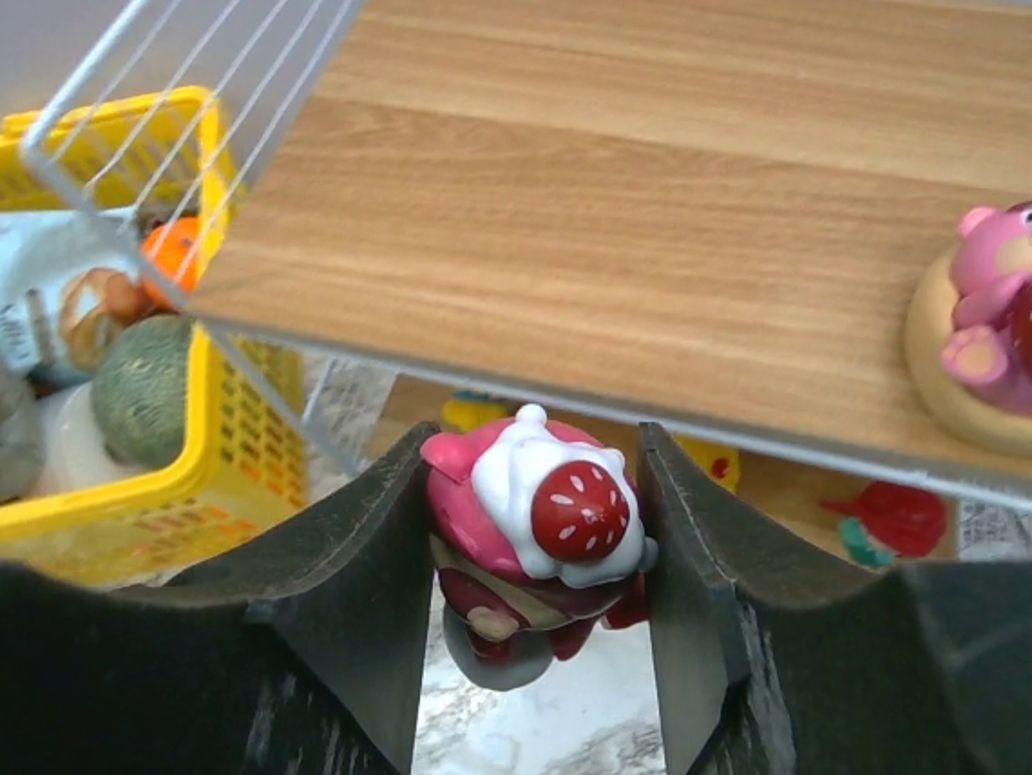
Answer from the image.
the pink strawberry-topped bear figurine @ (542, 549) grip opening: 0.039 metres
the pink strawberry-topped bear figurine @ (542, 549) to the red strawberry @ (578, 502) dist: 0.010 metres
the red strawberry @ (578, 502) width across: 0.016 metres
